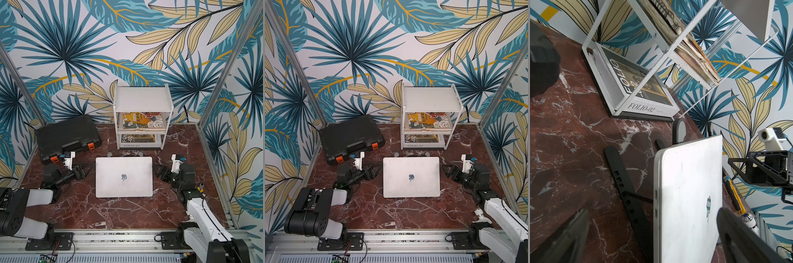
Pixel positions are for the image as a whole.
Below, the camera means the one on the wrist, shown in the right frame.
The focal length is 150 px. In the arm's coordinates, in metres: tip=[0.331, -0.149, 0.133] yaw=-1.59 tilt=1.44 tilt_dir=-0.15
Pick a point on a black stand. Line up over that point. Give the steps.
Black stand: pixel (624, 188)
Going straight down, the gripper lands at: (571, 259)
Gap right in the picture ≈ 0.044 m
Gap up in the picture ≈ 0.090 m
Picture right, in the arm's axes = (cos(yaw), sin(yaw)) = (cos(-1.59), sin(-1.59)) = (-0.019, -1.000)
Picture up, in the arm's axes = (-sin(yaw), cos(yaw)) = (1.000, -0.019)
Move = gap right × picture right + gap up × picture up = 0.044 × (-0.019, -1.000) + 0.090 × (1.000, -0.019) = (0.089, -0.046) m
New position = tip + move = (0.331, -0.149) + (0.089, -0.046) = (0.420, -0.195) m
Length of the move = √(0.089² + (-0.046)²) = 0.100 m
Lined up to begin with (within 0.02 m)? 0.100 ≥ 0.02, so no
